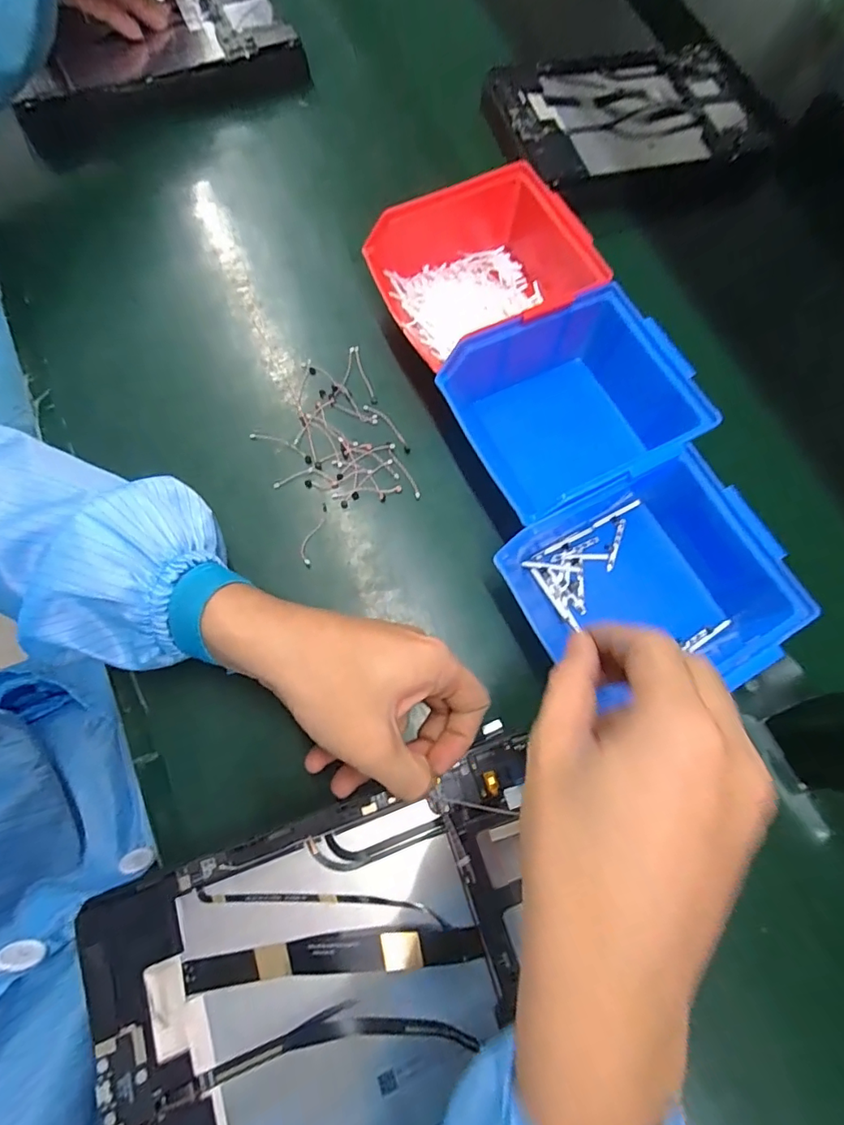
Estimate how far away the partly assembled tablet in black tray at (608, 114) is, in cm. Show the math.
Edge pixels: (494, 138), (751, 110)
Actual span ≈ 23.5 cm
Span in the image = sqrt((751 - 494)^2 + (138 - 110)^2) = 259 px
Focal length ≈ 500 px
Depth = focal length * actual span / span in the image = 500 * 23.5 / 259 = 45.4 cm
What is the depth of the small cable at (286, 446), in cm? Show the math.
Edge pixels: (251, 434), (312, 459)
Actual span ≈ 4.6 cm
Span in the image = sqrt((312 - 251)^2 + (459 - 434)^2) = 66 px
Depth = focal length * actual span / span in the image = 500 * 4.6 / 66 = 34.8 cm
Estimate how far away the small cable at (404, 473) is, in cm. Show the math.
Edge pixels: (390, 444), (417, 500)
Actual span ≈ 4.3 cm
Span in the image = sqrt((417 - 390)^2 + (500 - 444)^2) = 62 px
Depth = focal length * actual span / span in the image = 500 * 4.3 / 62 = 34.7 cm
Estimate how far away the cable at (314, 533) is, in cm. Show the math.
Edge pixels: (324, 502), (304, 565)
Actual span ≈ 4.4 cm
Span in the image = sqrt((324 - 304)^2 + (565 - 502)^2) = 66 px
Depth = focal length * actual span / span in the image = 500 * 4.4 / 66 = 33.3 cm
